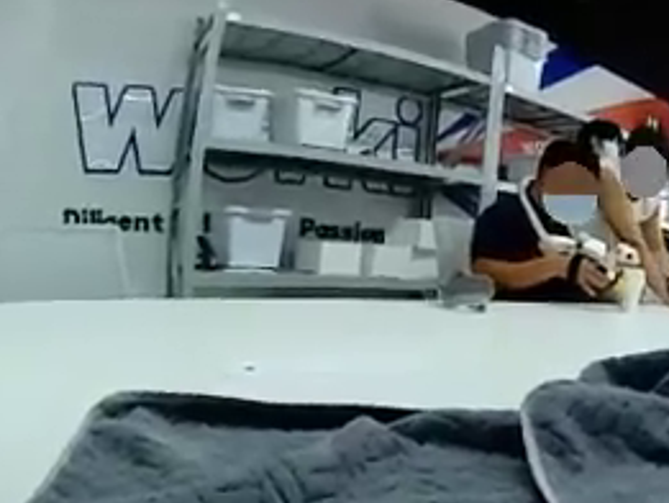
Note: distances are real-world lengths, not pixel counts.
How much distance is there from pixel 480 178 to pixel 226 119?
1523mm

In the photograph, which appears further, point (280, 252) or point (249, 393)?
point (280, 252)

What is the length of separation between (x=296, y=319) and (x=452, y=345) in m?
0.304

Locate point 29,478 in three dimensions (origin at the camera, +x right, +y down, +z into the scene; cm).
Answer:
(-20.9, 13.2, 29.4)

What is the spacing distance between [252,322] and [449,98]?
3.318 metres

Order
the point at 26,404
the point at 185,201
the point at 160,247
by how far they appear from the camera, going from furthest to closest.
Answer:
the point at 160,247, the point at 185,201, the point at 26,404

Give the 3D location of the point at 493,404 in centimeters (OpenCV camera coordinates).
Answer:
(15.5, 15.0, 50.3)

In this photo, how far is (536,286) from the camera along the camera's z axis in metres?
1.691

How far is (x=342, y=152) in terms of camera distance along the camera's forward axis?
2.649 metres

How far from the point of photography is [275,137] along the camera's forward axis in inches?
107.85

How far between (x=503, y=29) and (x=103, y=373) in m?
3.694

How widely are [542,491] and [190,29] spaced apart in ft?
10.843

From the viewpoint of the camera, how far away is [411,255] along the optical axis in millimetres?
2977

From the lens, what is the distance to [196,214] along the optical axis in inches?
98.38

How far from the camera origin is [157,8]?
9.599 feet

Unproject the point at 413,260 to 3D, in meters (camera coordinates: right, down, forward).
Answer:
(0.435, 0.049, 2.973)

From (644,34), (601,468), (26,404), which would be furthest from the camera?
(644,34)

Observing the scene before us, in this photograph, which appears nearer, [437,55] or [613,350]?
[613,350]

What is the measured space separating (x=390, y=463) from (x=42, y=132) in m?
3.011

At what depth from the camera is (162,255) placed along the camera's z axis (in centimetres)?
301.0

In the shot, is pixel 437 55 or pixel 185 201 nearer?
pixel 185 201

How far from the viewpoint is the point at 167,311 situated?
3.359ft

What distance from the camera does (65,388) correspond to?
0.493 m
